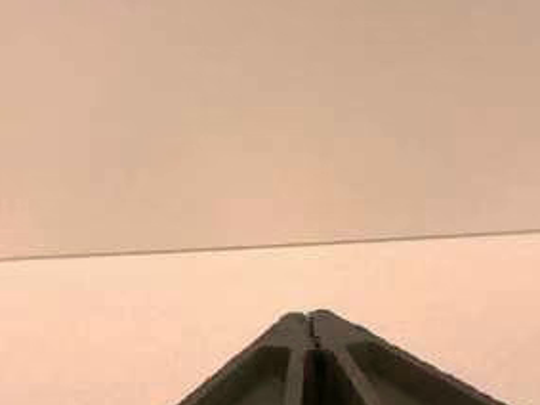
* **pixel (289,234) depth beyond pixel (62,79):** 0.112 m
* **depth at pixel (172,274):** 0.724 m
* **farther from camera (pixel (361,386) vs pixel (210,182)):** Pixel (210,182)
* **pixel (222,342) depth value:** 0.662 m
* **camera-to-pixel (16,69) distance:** 0.627 m
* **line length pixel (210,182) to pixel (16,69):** 0.184 m
